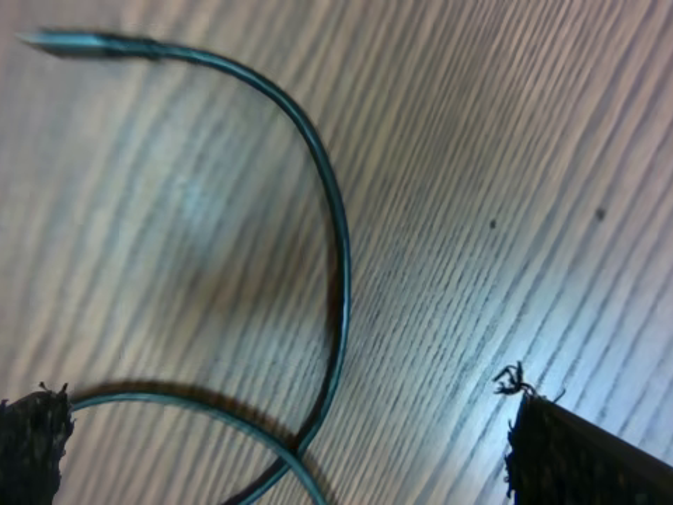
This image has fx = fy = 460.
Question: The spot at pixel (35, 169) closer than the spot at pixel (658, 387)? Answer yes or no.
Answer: Yes.

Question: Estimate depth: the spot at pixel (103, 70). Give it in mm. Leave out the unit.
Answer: 149

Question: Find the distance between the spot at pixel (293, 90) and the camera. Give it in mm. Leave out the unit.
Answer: 155

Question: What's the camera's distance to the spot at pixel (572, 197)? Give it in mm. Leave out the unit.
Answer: 169

